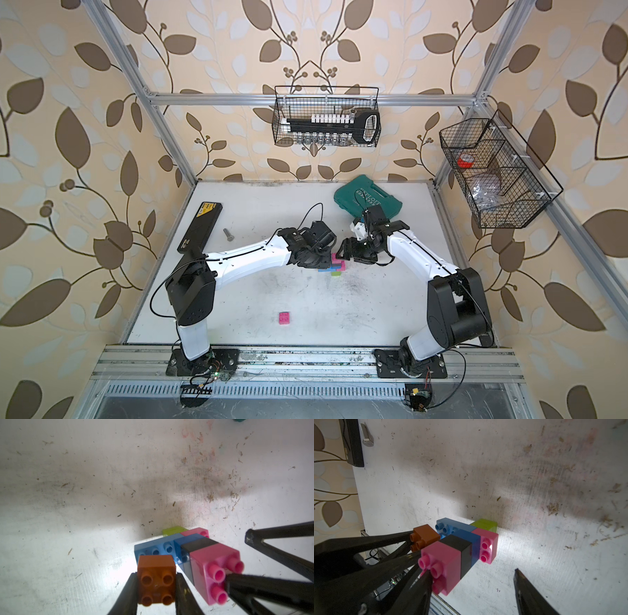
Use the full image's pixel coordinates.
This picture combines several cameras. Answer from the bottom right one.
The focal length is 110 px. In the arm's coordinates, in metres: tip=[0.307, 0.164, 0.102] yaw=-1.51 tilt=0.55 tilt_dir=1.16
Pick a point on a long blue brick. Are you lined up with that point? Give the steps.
Long blue brick: pixel (448, 526)
Spot straight below the gripper: (491, 552)
Gap right in the image ≈ -0.071 m
Gap up in the image ≈ 0.018 m
Image right, in the arm's axes = (cos(yaw), sin(yaw)) = (cos(-1.51), sin(-1.51)) = (0.061, -0.998)
Image up, in the arm's axes = (-sin(yaw), cos(yaw)) = (0.998, 0.061)
Move = gap right · image right + gap up · image up = -0.071 · (0.061, -0.998) + 0.018 · (0.998, 0.061) = (0.014, 0.072) m
New position = tip + move = (0.307, 0.164) + (0.014, 0.072) = (0.321, 0.236) m
Distance to move = √(0.014² + 0.072²) = 0.073 m
Lined up (within 0.02 m)? 0.073 ≥ 0.02, so no
